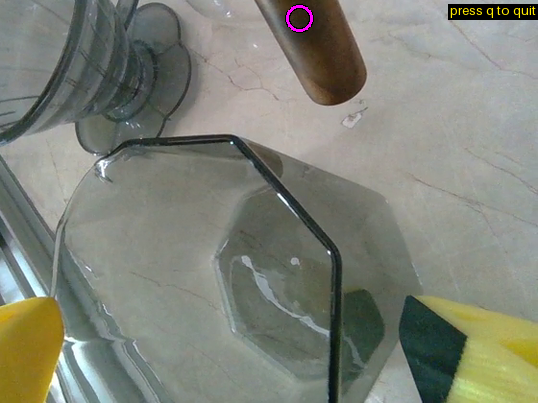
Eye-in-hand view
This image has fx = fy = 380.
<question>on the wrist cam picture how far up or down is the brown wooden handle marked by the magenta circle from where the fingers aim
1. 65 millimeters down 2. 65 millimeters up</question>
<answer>2</answer>
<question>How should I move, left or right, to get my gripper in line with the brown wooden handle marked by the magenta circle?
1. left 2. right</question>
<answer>2</answer>
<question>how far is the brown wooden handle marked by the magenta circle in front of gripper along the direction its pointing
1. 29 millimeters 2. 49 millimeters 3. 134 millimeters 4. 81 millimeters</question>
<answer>2</answer>
